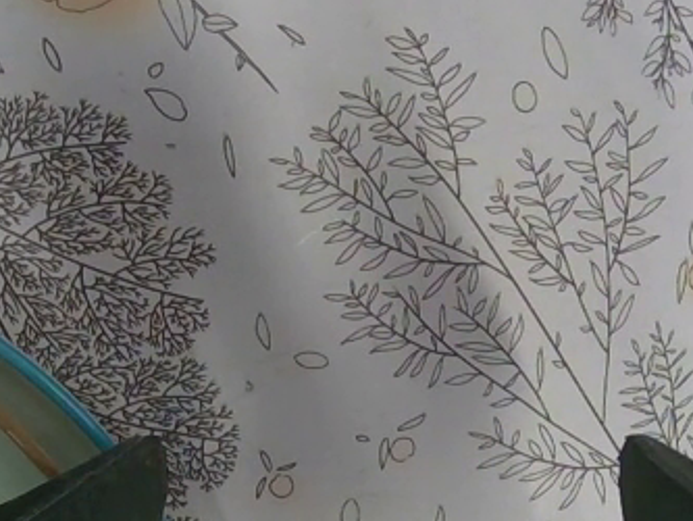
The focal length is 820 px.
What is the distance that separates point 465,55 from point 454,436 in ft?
0.276

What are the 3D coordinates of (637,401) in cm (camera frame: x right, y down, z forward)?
(7.2, 3.4, 19.4)

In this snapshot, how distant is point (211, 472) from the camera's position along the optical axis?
0.580 ft

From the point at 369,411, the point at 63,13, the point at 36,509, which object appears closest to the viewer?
the point at 36,509

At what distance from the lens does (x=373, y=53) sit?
6.74 inches

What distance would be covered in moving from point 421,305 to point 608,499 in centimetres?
7.2

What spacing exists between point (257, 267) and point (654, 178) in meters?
0.093

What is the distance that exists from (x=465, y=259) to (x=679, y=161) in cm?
5.6

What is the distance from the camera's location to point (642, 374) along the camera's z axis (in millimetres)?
193

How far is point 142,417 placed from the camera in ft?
0.566

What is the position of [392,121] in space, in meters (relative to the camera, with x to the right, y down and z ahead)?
(0.010, -0.028, 0.174)

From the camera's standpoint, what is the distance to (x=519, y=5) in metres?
0.175

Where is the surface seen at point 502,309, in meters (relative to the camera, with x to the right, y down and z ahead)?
(0.036, 0.011, 0.184)

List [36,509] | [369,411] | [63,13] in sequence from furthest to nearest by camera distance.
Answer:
1. [369,411]
2. [63,13]
3. [36,509]

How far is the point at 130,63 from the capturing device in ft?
0.535

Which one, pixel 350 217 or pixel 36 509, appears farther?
pixel 350 217

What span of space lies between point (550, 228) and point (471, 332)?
29 millimetres

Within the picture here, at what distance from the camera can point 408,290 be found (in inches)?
7.07

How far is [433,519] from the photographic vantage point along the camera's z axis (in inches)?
7.41

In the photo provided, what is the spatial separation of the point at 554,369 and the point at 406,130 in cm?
6.5

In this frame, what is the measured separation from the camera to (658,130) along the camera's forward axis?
0.608 ft

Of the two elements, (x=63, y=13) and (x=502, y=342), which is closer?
(x=63, y=13)
